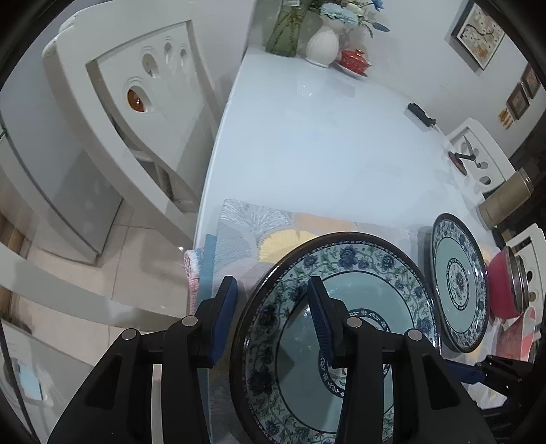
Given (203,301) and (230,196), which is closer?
(203,301)

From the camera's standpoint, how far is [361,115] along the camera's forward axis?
12.97 inches

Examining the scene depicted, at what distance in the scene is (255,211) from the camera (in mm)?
160

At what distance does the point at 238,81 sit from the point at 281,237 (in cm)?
30.1

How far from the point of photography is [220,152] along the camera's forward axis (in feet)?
0.641

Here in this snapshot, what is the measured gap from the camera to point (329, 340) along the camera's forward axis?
7.1 centimetres

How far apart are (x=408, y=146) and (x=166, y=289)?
96.1 cm

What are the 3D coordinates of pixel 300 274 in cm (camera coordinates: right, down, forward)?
(1.9, 2.9, 12.6)

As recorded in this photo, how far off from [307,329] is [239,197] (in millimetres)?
113

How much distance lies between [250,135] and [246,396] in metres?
0.233

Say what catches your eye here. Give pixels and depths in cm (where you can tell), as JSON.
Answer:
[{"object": "tan canister", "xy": [504, 202]}, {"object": "pink plate", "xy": [522, 328]}, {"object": "white table", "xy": [324, 136], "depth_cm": 24.9}]

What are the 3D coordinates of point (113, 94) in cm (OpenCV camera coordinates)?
(-15.7, -13.3, 13.1)

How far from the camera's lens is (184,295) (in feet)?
2.635

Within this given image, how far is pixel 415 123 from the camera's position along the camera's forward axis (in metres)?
0.446

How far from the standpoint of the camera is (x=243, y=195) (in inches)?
6.79

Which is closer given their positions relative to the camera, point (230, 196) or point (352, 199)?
point (230, 196)

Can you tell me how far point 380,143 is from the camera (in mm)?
288

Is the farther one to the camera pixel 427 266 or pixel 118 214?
pixel 118 214
